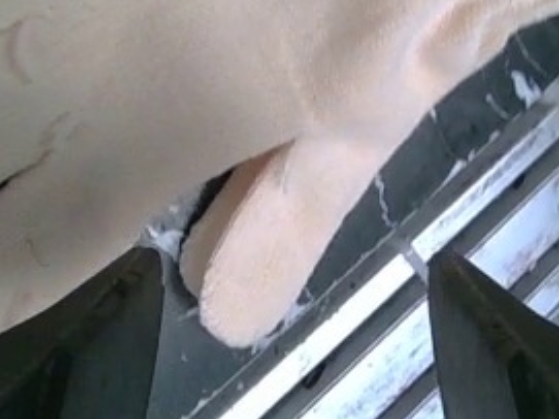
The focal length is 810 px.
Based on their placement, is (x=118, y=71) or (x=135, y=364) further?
(x=118, y=71)

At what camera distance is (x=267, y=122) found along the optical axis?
0.637 ft

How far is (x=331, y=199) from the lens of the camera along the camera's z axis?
0.691 feet

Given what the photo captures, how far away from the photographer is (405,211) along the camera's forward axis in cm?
24.1

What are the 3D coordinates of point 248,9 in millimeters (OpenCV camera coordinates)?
(-7, -46, 186)

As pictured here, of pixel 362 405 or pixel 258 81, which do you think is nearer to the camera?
pixel 258 81

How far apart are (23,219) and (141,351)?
6.3cm

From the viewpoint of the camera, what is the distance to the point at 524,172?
0.847ft

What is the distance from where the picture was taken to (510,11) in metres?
0.189

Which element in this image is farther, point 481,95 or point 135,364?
point 481,95

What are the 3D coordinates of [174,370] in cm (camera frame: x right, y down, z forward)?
(-2.8, 4.3, 22.1)

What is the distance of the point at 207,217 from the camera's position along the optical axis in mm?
209

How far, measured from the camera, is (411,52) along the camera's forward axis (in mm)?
191

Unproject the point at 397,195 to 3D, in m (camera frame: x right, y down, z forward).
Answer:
(0.035, -0.004, 0.239)

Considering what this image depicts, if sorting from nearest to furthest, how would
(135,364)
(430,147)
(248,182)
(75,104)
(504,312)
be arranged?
(504,312) → (135,364) → (75,104) → (248,182) → (430,147)

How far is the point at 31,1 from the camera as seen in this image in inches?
6.81

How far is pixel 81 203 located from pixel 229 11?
0.056 m

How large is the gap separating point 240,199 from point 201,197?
0.54 inches

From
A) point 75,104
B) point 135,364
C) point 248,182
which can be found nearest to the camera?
point 135,364

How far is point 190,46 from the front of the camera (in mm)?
186

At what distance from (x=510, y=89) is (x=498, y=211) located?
0.039 meters

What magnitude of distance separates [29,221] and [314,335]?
0.092 m
